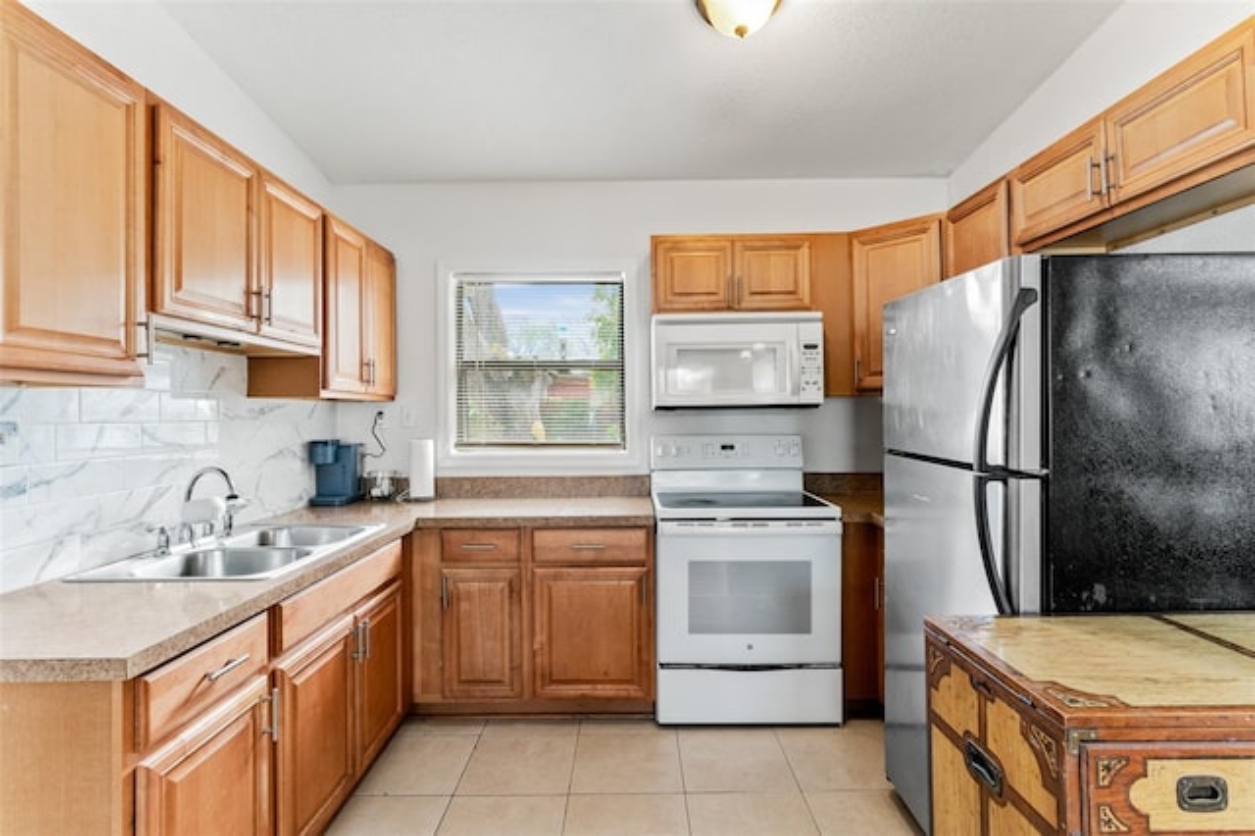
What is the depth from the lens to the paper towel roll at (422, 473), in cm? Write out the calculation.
Opposite edges: (422, 438), (421, 501)
True size parallel to the image plane ≈ 30.0 cm
Apparent size = √((422 − 421)² + (501 − 438)²) = 63 px
Focal length ≈ 660 px
Depth = focal length × true size / apparent size = 660 × 30.0 / 63 = 314.3 cm
